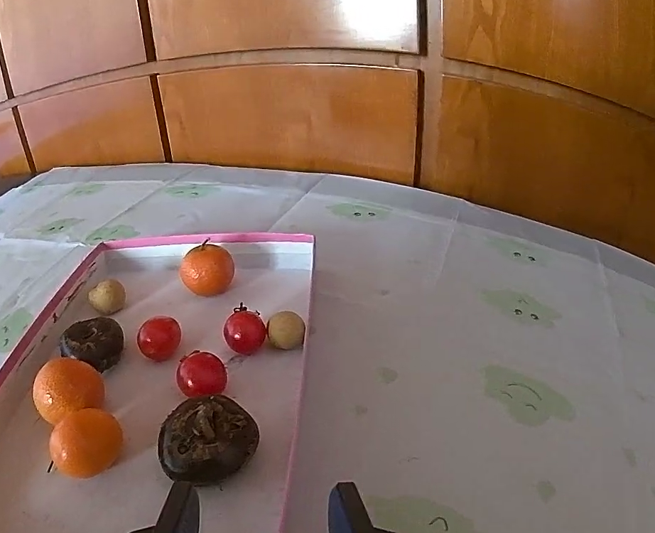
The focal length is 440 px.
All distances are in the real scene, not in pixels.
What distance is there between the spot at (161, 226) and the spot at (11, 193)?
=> 0.441 m
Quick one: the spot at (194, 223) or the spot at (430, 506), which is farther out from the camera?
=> The spot at (194, 223)
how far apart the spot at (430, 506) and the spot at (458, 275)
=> 0.214 m
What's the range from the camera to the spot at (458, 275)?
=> 0.361 m
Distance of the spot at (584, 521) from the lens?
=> 0.175 m
